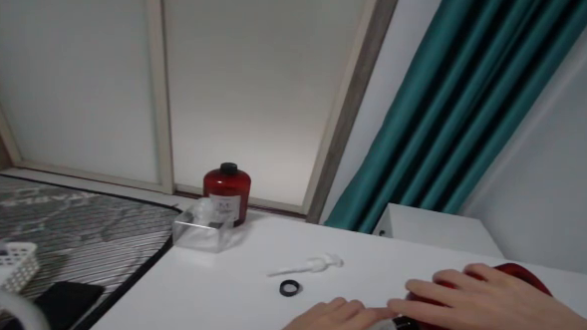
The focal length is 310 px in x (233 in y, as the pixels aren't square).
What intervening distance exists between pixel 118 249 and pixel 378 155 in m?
0.915

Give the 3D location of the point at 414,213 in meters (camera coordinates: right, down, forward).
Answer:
(0.486, 0.260, 1.189)

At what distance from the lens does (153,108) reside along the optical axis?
1.612 meters

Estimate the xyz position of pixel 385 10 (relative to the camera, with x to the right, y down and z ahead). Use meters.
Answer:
(0.299, -0.656, 1.031)

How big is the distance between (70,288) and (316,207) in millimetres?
1095

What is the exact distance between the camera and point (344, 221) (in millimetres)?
1434

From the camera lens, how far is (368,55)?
44.27 inches

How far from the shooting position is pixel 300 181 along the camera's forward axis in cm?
172.9

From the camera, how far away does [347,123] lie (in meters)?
1.269

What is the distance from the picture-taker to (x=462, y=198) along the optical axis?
49.12 inches

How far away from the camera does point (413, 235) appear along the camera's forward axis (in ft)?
3.559

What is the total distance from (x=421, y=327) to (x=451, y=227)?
1.029m

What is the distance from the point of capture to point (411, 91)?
1.051 m

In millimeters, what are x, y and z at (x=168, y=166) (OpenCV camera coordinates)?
(-669, 18, 1833)

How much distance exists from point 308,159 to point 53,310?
51.43 inches

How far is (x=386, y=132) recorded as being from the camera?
3.813 feet
